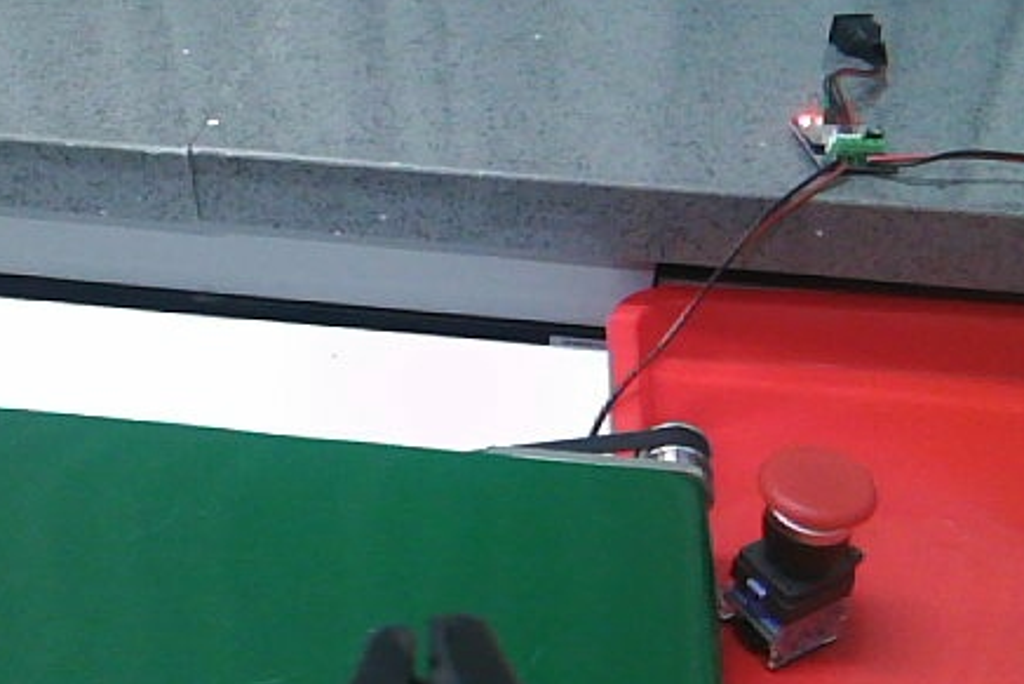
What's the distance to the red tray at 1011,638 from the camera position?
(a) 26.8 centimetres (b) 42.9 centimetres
(b) 42.9 centimetres
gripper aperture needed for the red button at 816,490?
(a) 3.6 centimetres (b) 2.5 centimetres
(a) 3.6 centimetres
